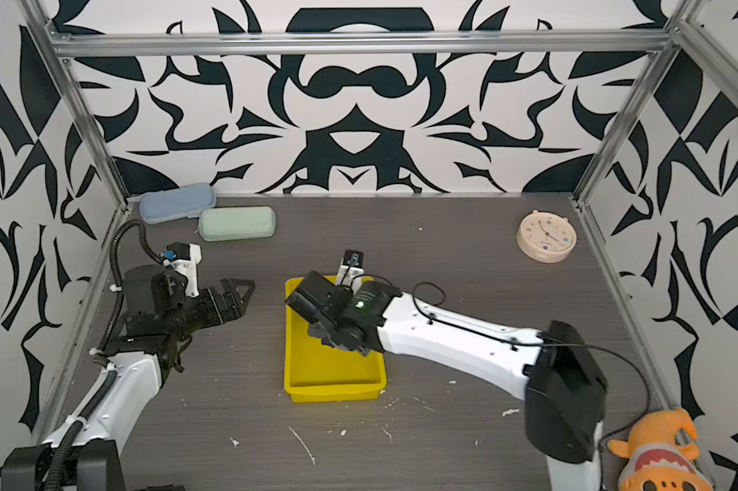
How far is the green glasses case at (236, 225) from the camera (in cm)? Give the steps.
Edge pixels: (198, 225), (275, 225)
Physical size ~ 18.2 cm
Size in pixels = 275 - 198 = 77 px
Focal length ~ 490 px
Distance from the camera = focal length * physical size / size in pixels = 490 * 18.2 / 77 = 115.8 cm
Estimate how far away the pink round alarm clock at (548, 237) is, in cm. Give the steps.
Edge pixels: (518, 237), (578, 237)
Physical size ~ 14.0 cm
Size in pixels = 578 - 518 = 60 px
Distance from the camera = focal length * physical size / size in pixels = 490 * 14.0 / 60 = 114.3 cm
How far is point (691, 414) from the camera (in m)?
0.877
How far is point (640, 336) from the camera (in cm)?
104.1
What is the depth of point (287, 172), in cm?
123.5
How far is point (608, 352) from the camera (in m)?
0.492
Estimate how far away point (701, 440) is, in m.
0.892
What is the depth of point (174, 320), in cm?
73.1
